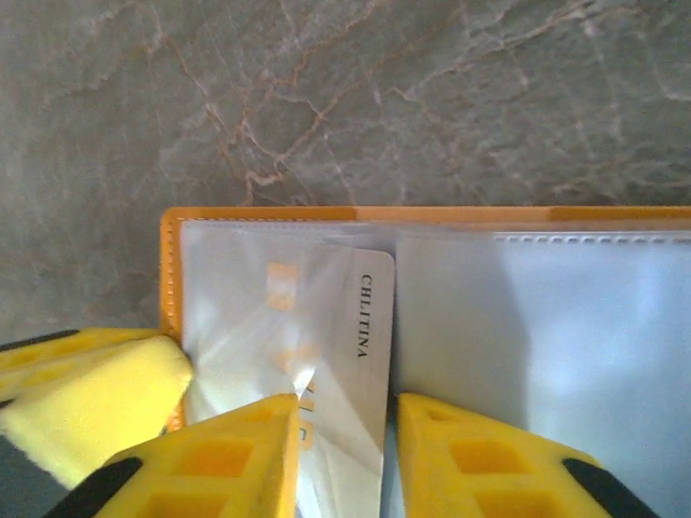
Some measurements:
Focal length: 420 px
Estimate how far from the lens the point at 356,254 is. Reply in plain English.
In camera coordinates, the point at 356,254 has a depth of 8.5cm.
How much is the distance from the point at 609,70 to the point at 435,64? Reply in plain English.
The real-world distance between the point at 609,70 and the point at 435,64 is approximately 3.2cm.
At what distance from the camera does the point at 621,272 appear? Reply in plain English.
From where the picture was taken, the point at 621,272 is about 6.3cm away.
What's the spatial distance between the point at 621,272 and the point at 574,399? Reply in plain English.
In the real scene, the point at 621,272 and the point at 574,399 are separated by 2.2cm, point to point.
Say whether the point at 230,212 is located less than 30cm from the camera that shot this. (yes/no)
yes
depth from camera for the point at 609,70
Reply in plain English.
The photo places the point at 609,70 at a depth of 7.0cm.
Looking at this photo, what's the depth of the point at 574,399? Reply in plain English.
The z-distance from the camera to the point at 574,399 is 6.8cm.
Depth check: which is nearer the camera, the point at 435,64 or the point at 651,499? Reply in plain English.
For the point at 435,64 versus the point at 651,499, closer to the camera is the point at 651,499.
